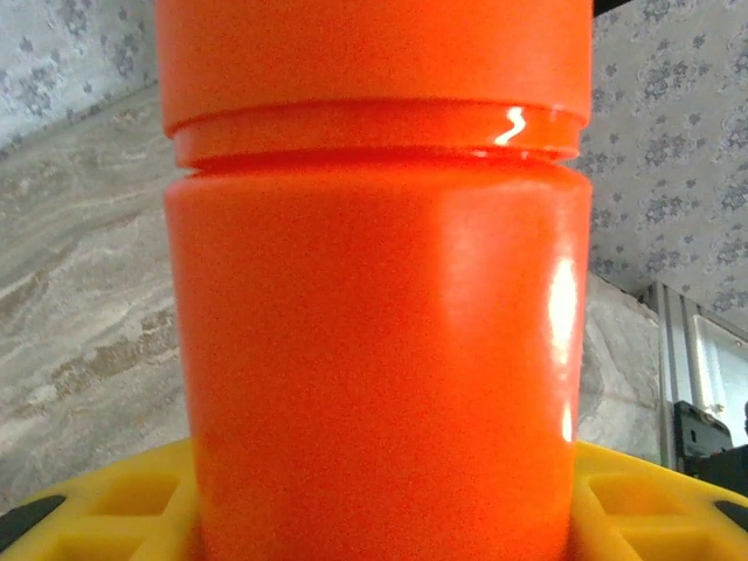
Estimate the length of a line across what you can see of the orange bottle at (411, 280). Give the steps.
True span ≈ 4.9 cm
Edge pixels: (175, 280), (583, 280)
Span in the image = 583 − 175 = 408 px
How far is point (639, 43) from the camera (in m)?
0.52
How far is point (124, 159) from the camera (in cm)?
47.2
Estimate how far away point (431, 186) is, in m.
0.04
